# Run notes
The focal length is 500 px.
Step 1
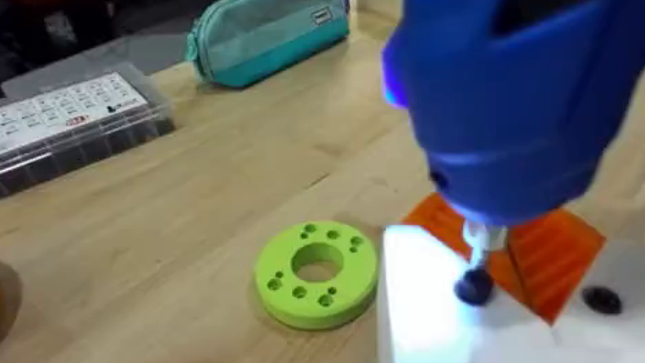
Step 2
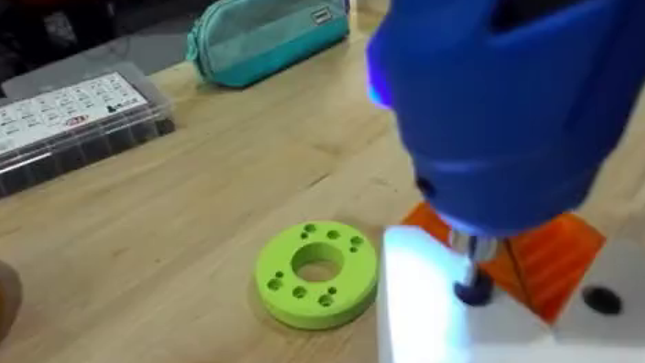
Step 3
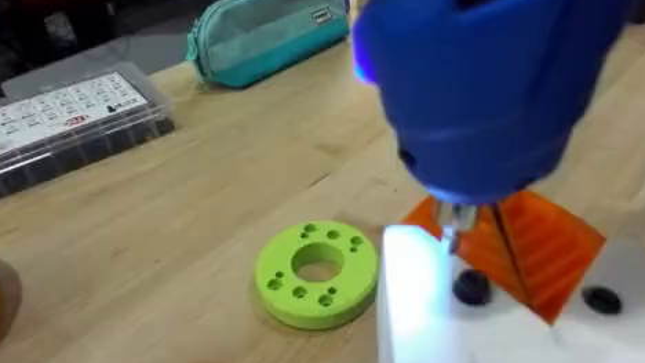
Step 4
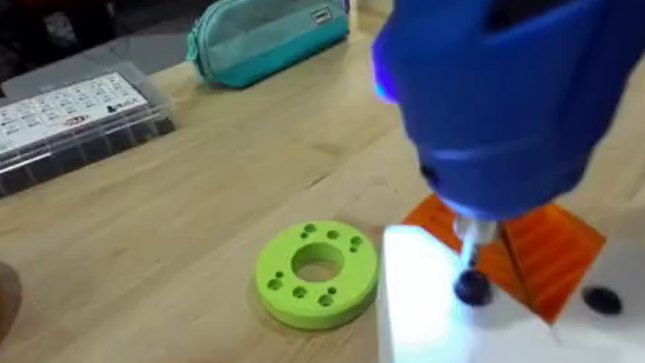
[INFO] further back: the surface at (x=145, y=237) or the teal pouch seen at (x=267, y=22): The teal pouch seen at (x=267, y=22).
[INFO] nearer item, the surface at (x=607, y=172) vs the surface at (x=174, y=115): The surface at (x=607, y=172).
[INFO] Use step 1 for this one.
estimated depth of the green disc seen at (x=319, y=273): 38 centimetres.
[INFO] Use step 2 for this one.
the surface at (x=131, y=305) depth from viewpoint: 37 centimetres.
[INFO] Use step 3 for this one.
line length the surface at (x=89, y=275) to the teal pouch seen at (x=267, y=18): 37 centimetres.
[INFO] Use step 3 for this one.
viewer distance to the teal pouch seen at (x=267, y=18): 63 centimetres.
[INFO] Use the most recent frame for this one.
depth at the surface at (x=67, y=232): 44 centimetres.
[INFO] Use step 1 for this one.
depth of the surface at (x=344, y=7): 71 centimetres.
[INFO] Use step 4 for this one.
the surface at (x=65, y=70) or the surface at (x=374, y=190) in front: The surface at (x=374, y=190).
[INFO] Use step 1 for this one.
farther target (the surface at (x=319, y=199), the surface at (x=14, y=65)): The surface at (x=14, y=65).
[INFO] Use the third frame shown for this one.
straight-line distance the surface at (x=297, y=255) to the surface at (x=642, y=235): 28 centimetres.
